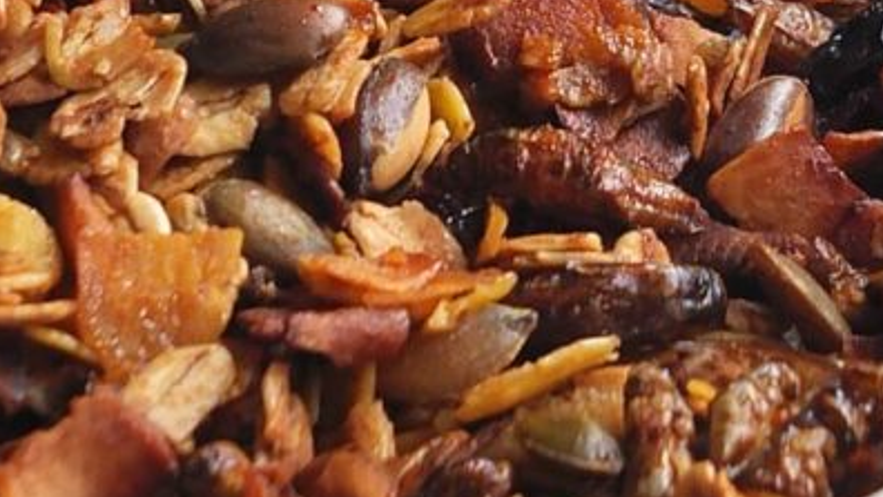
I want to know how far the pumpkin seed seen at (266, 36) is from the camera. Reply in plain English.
The depth is 12.6 inches.
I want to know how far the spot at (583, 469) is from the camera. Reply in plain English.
The depth is 11.9 inches.
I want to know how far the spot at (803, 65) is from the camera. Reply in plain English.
The depth is 13.4 inches.
